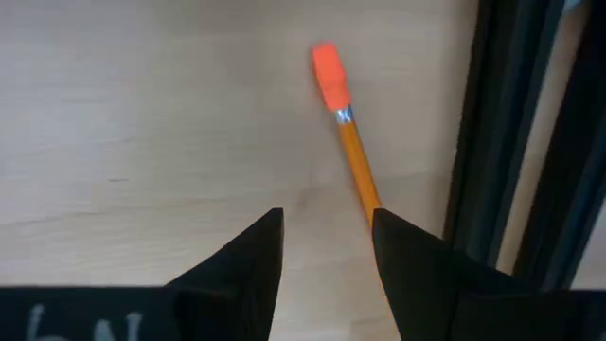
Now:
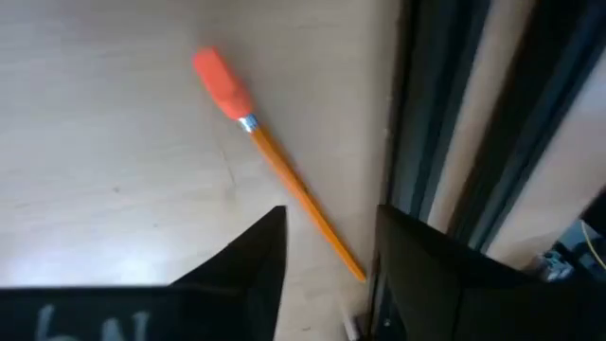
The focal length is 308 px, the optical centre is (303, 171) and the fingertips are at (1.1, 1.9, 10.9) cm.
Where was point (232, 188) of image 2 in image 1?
[307, 194]
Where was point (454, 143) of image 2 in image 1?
[522, 170]
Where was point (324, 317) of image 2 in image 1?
out of view
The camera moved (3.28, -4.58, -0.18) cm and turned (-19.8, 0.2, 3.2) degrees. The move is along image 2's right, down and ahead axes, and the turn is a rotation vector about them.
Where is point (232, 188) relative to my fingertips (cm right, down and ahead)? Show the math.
Same point in image 1: (307, 194)
Lens distortion: small
Without the rotation = (307, 194) rotated by (19.8, -0.2, -3.2) degrees = (304, 85)
Disparity in y = 85 - 188 = -103 px
Pixels from centre = 85 - 171 = -86 px
Depth = (focal length * move down - pixels from centre * move ahead) / disparity = (308 * (-4.58) - (-86) * (-0.18)) / (-103) = (-1410.64 - 15.48) / (-103) = -1426.12 / (-103) = 13.8 cm
Right of the camera = (x - centre x) * depth / focal length = (232 - 303) * 13.8 / 308 = -3.2 cm
Down from the camera = (y - centre y) * depth / focal length = (188 - 171) * 13.8 / 308 = 0.8 cm
Offset = (right, down, depth) - fingertips = (-3.2, 0.8, 13.8) - (1.1, 1.9, 10.9) = (-4.3, -1.1, 2.9) cm
Would the fingertips close on that exact spot? no
